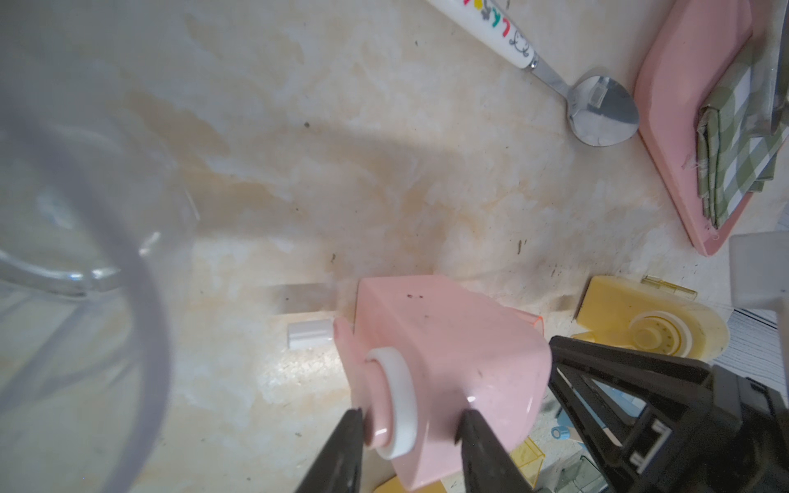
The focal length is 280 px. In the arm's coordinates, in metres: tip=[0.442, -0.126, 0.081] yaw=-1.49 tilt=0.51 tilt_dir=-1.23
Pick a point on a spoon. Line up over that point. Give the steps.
Spoon: pixel (601, 105)
Going straight down, the gripper lands at: (399, 410)
Gap right in the image ~ 0.169 m
Gap up in the image ~ 0.103 m
Image right, in the arm's axes = (cos(yaw), sin(yaw)) = (cos(-1.49), sin(-1.49)) = (0.081, -0.997)
Image up, in the arm's axes = (-sin(yaw), cos(yaw)) = (0.997, 0.081)
Move = gap right * image right + gap up * image up = 0.169 * (0.081, -0.997) + 0.103 * (0.997, 0.081) = (0.116, -0.160) m
New position = tip + move = (0.442, -0.126) + (0.116, -0.160) = (0.558, -0.286) m
Length of the move = sqrt(0.116**2 + (-0.160)**2) = 0.198 m
Lined up before moving (within 0.02 m)? 0.198 >= 0.02, so no
